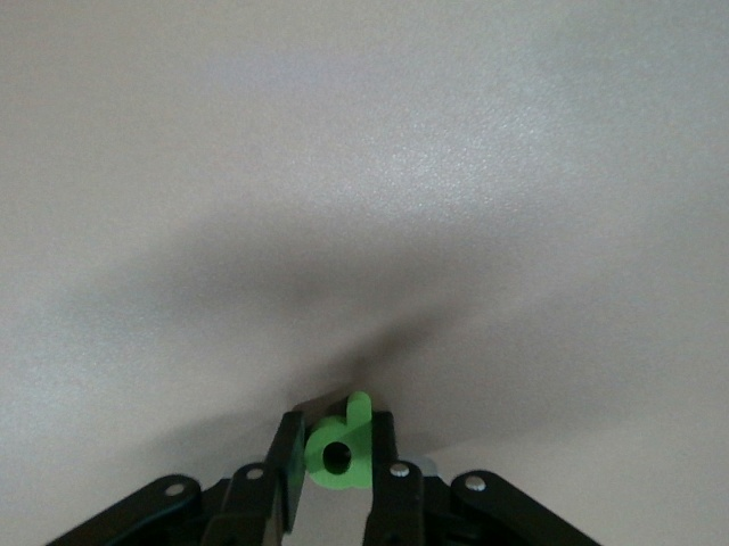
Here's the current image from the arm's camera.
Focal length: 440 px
How far away from the viewer does point (529,489) sit?
15.7 cm
Where in the image can you see a green letter? If it isn't there, say "none".
(340,449)
